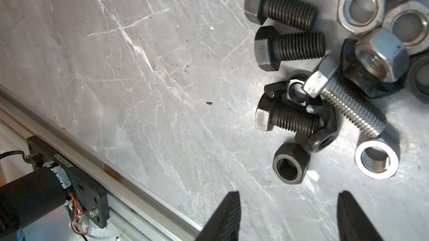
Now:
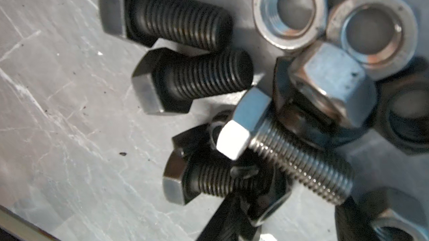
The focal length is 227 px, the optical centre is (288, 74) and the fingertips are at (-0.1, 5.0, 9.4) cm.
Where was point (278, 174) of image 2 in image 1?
[333, 116]
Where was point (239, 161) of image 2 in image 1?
[314, 100]
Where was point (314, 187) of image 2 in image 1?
[358, 124]
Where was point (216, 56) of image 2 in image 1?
[307, 34]
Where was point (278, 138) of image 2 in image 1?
[340, 89]
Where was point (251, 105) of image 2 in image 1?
[329, 64]
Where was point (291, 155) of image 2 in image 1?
[347, 100]
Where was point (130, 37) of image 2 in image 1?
[258, 16]
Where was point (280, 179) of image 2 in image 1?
[335, 120]
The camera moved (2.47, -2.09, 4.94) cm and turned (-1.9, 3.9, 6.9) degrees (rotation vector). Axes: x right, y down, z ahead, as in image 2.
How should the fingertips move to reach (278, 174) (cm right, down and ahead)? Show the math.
In image 1: (333, 116)
Lens distortion: small
Without the rotation = (333, 116) rotated by (1.9, -3.9, -6.9) degrees = (321, 103)
Shift in y = 103 - 174 = -71 px
Pixels from centre = 103 - 74 = 29 px
Depth = (focal length * move down - pixels from centre * move ahead) / shift = (227 * (-2.09) - 29 * 4.94) / (-71) = (-474.43 - 143.26) / (-71) = -617.69 / (-71) = 8.7 cm
Right of the camera ~ -0.4 cm
Down from the camera ~ 3.6 cm
Offset = (right, down, depth) - fingertips = (-0.4, 3.6, 8.7) - (-0.1, 5.0, 9.4) = (-0.3, -1.4, -0.7) cm
Between the fingers? maybe
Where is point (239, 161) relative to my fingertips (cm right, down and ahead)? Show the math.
In image 1: (314, 100)
Lens distortion: small
Without the rotation = (314, 100) rotated by (1.9, -3.9, -6.9) degrees = (301, 90)
Shift in y = 90 - 161 = -71 px
Pixels from centre = 90 - 74 = 16 px
Depth = (focal length * move down - pixels from centre * move ahead) / shift = (227 * (-2.09) - 16 * 4.94) / (-71) = (-474.43 - 79.04) / (-71) = -553.47 / (-71) = 7.8 cm
Right of the camera ~ -1.7 cm
Down from the camera ~ 2.8 cm
Offset = (right, down, depth) - fingertips = (-1.7, 2.8, 7.8) - (-0.1, 5.0, 9.4) = (-1.6, -2.2, -1.6) cm
Between the fingers? no
